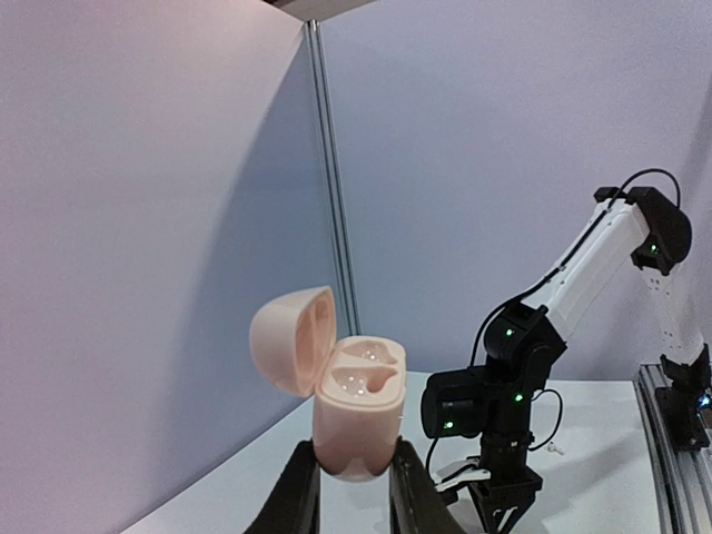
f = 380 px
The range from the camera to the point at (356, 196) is 94.7 cm.
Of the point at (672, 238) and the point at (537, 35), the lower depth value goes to the point at (672, 238).
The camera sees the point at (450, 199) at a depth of 83.3 cm.
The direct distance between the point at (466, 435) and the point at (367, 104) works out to 77.5 cm.
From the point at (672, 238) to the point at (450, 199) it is 52.9 cm.
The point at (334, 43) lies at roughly 88.4 cm from the camera.
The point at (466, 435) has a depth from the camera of 36.3 cm.
